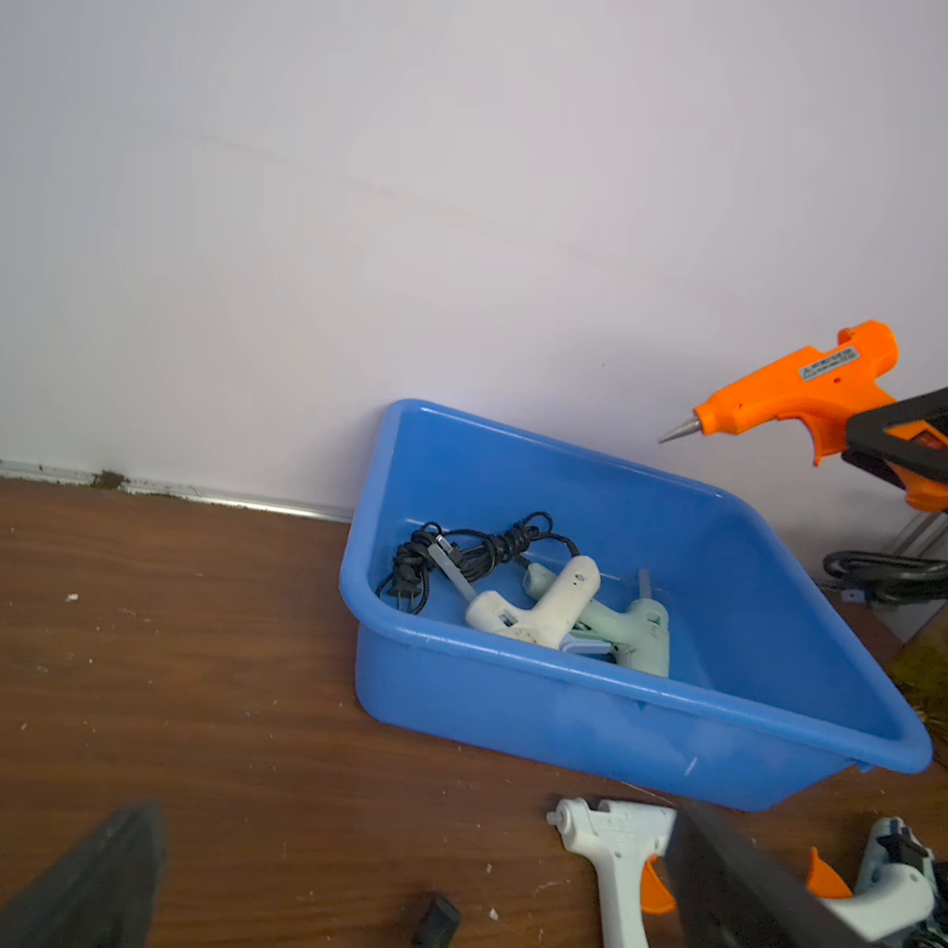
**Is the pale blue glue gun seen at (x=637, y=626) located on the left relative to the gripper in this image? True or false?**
False

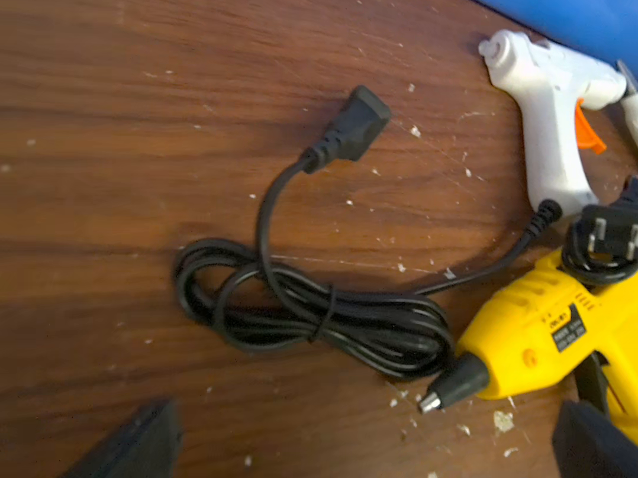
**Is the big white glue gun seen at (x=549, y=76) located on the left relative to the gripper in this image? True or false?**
False

